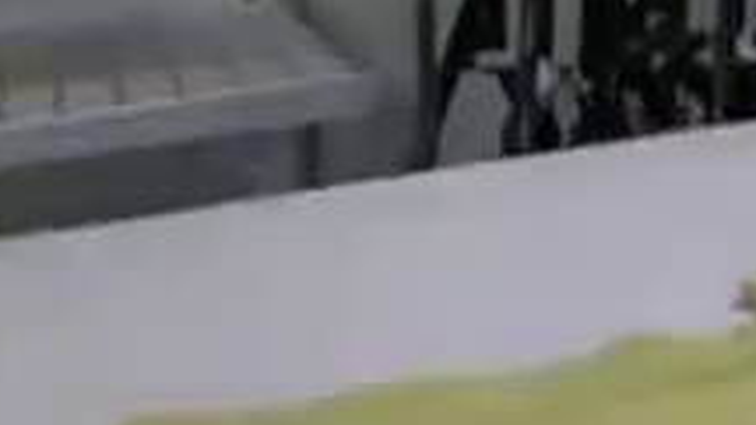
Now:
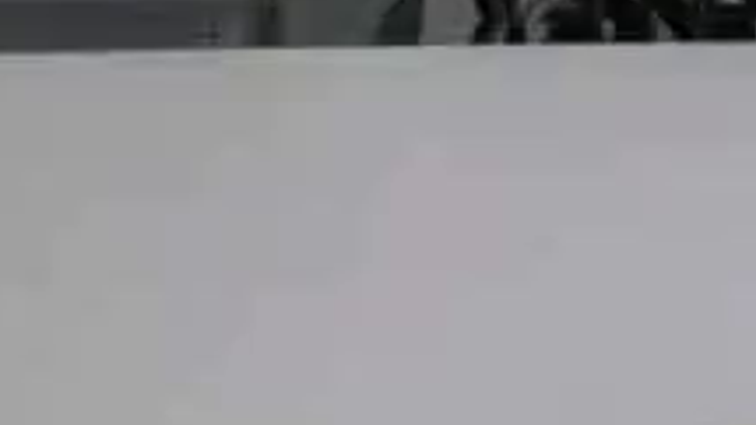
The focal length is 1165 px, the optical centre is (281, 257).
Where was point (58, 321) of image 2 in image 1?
out of view
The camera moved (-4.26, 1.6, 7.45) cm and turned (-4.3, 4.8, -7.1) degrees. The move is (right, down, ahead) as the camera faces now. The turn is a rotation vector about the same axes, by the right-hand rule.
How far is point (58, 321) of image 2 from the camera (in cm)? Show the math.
Match in image 1: out of view, so can't triangulate
Depth: about 35.8 cm
